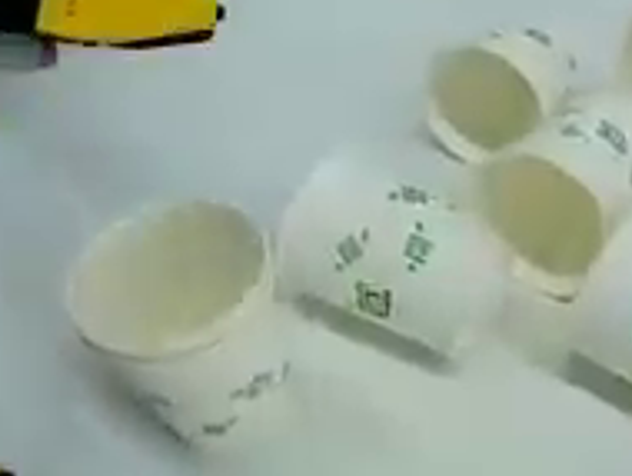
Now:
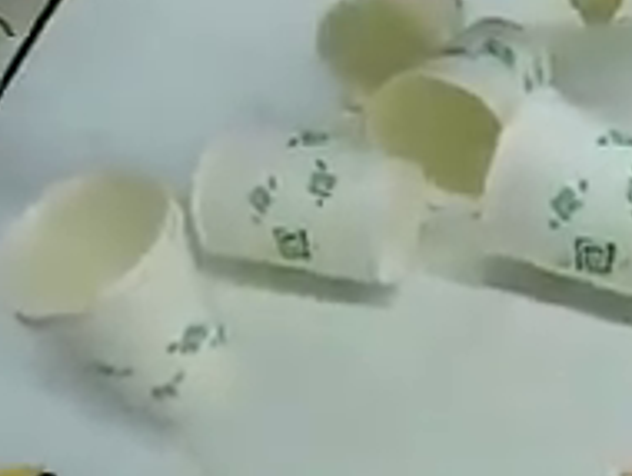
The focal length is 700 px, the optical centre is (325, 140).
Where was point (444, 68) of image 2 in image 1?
[558, 150]
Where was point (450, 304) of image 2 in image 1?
[518, 389]
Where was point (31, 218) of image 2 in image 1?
[112, 232]
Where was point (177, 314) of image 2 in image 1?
[249, 365]
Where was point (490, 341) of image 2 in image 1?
[551, 436]
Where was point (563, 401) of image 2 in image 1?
out of view
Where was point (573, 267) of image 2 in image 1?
out of view
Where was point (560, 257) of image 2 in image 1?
out of view
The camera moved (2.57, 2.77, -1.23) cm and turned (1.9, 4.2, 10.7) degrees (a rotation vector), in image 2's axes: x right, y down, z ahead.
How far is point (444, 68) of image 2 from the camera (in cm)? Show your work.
In image 1: (558, 150)
Lens distortion: too large to triangulate
Depth by eye ~ 29.4 cm
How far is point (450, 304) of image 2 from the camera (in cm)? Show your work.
In image 1: (518, 389)
Lens distortion: too large to triangulate
Depth by eye ~ 27.8 cm
